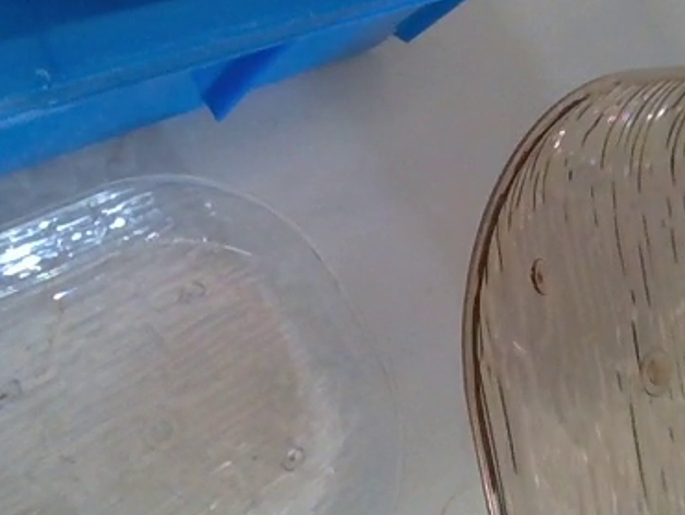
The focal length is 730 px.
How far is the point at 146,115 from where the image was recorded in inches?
9.17

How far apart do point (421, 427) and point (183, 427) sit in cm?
9.3

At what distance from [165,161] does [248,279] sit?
0.05 m

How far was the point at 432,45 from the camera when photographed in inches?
13.13

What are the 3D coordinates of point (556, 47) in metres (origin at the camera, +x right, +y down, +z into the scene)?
(0.114, -0.112, 0.381)

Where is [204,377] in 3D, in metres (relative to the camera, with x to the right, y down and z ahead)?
(-0.044, 0.039, 0.241)

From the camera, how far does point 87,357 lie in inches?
8.88

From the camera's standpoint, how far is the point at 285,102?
28.5cm

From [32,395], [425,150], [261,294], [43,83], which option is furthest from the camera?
[425,150]

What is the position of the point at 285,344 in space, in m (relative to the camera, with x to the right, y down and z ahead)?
(-0.020, 0.031, 0.259)

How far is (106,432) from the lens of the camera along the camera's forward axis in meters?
0.22

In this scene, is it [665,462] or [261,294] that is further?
[261,294]

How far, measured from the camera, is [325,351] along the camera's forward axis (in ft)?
0.87

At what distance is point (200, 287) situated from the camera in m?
0.25

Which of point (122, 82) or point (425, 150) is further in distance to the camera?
point (425, 150)

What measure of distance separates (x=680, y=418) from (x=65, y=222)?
0.19m

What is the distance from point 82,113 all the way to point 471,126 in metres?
0.19

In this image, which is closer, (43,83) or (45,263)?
(43,83)

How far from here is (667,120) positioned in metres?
0.18

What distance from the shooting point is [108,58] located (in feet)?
0.48

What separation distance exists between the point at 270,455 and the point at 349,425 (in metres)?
0.03

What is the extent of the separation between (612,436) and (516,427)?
36mm

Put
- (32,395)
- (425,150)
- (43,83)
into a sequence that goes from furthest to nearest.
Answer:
(425,150)
(32,395)
(43,83)
